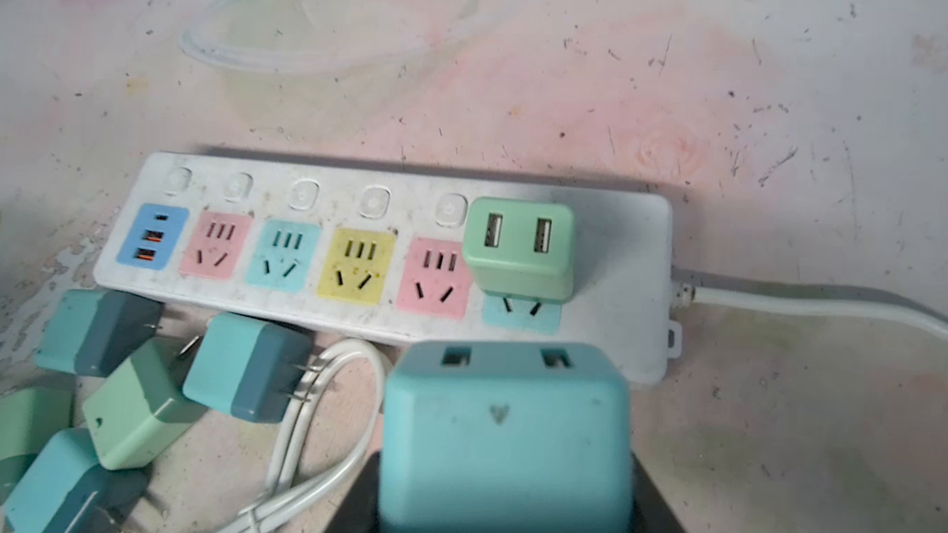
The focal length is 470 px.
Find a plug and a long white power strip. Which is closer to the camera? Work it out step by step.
Plug: at (518, 247), depth ≈ 16.9 cm
Long white power strip: at (230, 232), depth ≈ 25.4 cm
Depths: 16.9 < 25.4
Closer: plug
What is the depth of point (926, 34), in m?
0.260
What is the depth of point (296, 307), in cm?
22.8
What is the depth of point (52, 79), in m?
0.388
